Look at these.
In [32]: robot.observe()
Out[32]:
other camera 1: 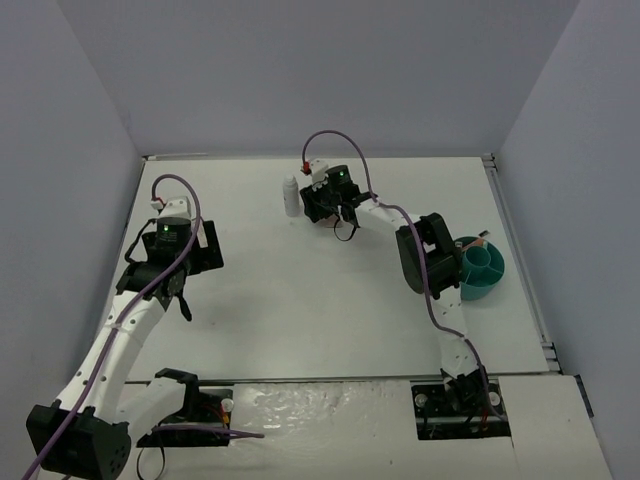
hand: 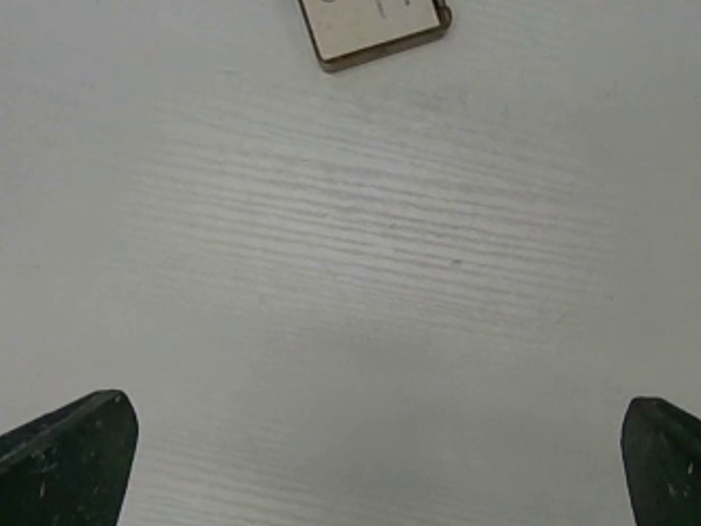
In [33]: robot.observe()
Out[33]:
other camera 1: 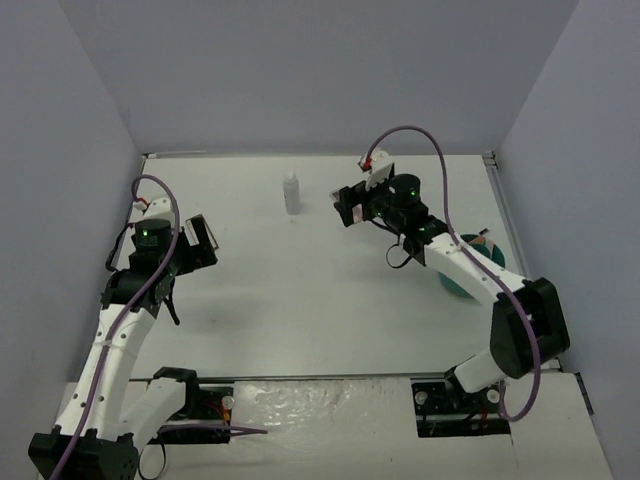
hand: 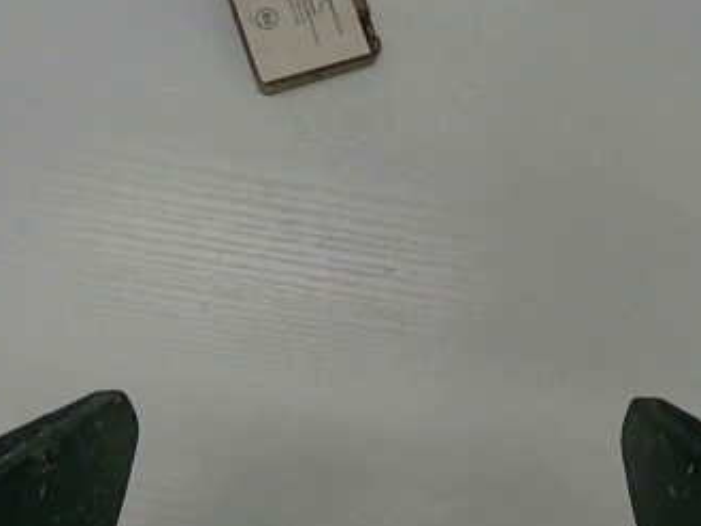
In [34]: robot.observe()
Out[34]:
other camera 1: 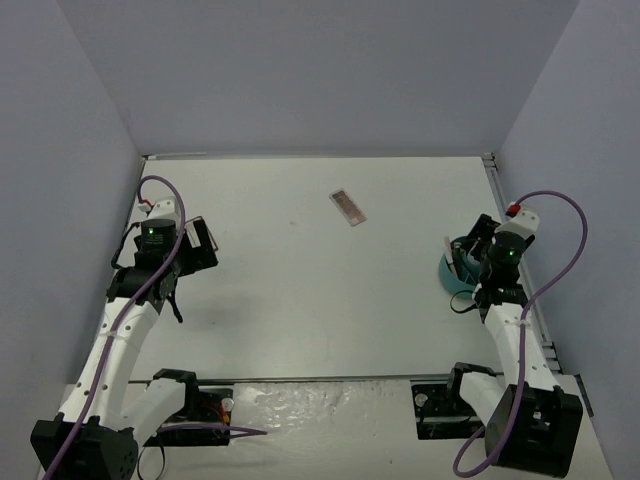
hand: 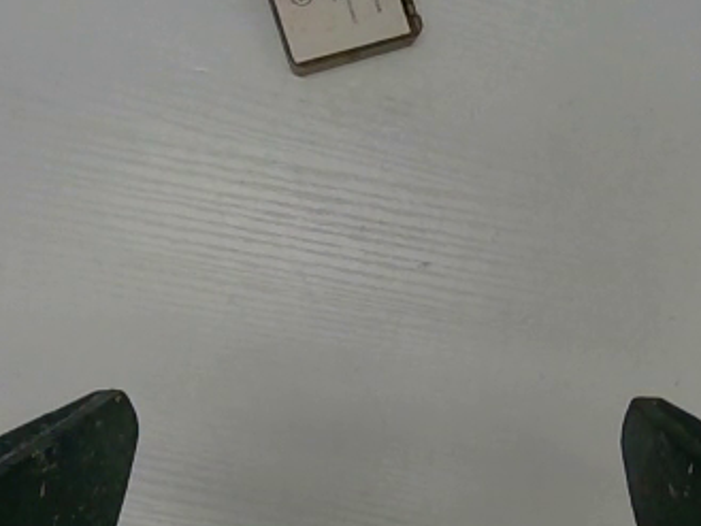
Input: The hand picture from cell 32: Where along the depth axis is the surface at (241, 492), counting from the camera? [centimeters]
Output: About 31 cm
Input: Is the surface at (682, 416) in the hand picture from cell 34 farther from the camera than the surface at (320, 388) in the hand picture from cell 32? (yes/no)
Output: No
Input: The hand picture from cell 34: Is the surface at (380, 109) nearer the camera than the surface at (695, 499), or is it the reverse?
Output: The surface at (695, 499)
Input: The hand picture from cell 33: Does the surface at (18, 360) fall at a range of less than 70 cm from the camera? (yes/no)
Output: Yes
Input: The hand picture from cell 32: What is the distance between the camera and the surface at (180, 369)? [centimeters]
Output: About 32 cm
